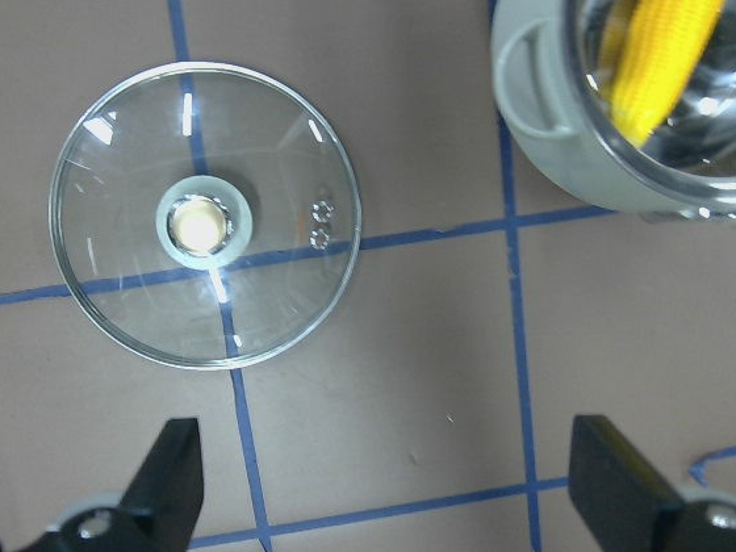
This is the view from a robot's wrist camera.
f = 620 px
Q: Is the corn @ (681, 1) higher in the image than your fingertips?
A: Yes.
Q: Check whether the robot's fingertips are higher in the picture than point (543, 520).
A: Yes.
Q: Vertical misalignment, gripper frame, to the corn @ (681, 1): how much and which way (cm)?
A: Up: 16.9 centimeters.
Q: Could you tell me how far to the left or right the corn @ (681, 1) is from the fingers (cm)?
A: Right: 20.5 centimeters.
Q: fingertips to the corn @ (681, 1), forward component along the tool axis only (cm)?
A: Approx. 28.6 centimeters.
